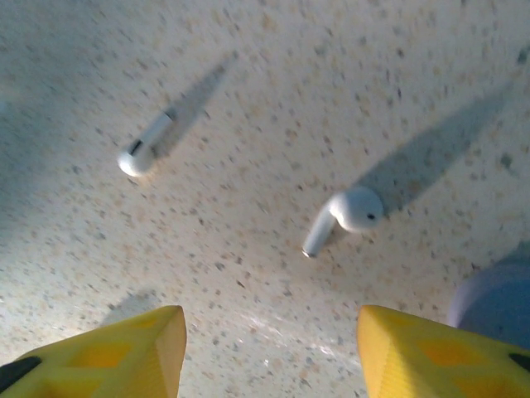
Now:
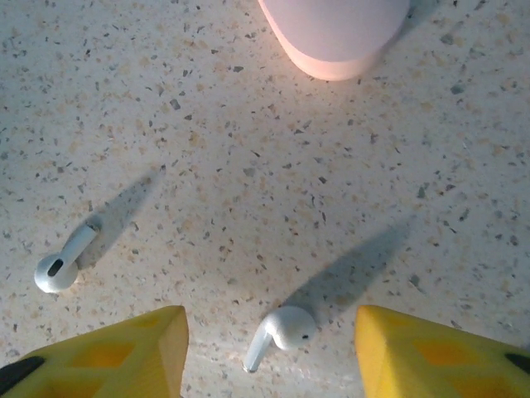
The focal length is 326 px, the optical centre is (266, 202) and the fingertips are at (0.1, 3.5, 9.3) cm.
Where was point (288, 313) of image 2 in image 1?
[354, 191]
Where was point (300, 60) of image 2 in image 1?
out of view
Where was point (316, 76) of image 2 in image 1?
out of view
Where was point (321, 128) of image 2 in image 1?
out of view
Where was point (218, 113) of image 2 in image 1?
out of view
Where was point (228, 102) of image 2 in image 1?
out of view
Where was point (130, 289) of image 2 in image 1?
[198, 177]
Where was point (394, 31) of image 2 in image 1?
out of view
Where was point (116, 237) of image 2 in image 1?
[189, 126]
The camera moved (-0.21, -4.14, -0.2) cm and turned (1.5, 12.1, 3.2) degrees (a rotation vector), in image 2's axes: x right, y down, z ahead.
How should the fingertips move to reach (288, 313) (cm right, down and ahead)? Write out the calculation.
Match in image 1: (354, 191)
Lens distortion: small
Without the rotation = (354, 191) rotated by (-1.5, -12.1, -3.2) degrees = (283, 197)
Disparity in y = 197 - 313 = -116 px
Pixels from centre = 197 - 202 = -5 px
Depth = (focal length × move down - pixels from centre × move ahead) / disparity = (326 × (-4.14) - (-5) × (-0.2)) / (-116) = (-1349.64 - 1) / (-116) = -1350.64 / (-116) = 11.6 cm
Right of the camera = (x - centre x) × depth / focal length = (288 - 266) × 11.6 / 326 = 0.8 cm
Down from the camera = (y - centre y) × depth / focal length = (313 - 202) × 11.6 / 326 = 3.9 cm
From the fingertips = (right, down, depth) - fingertips = (0.8, 3.9, 11.6) - (0.1, 3.5, 9.3) = (0.7, 0.4, 2.3) cm
Between the fingers? no
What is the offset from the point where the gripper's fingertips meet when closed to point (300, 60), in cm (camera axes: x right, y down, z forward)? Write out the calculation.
Match in image 1: out of view, so can't triangulate
Depth ≈ 10.3 cm
Right of the camera = (x - centre x) × depth / focal length = (300 - 266) × 10.3 / 326 = 1.1 cm
Down from the camera = (y - centre y) × depth / focal length = (60 - 202) × 10.3 / 326 = -4.5 cm
From the fingertips = (right, down, depth) - fingertips = (1.1, -4.5, 10.3) - (0.1, 3.5, 9.3) = (1.0, -8.0, 1.0) cm
Between the fingers? no
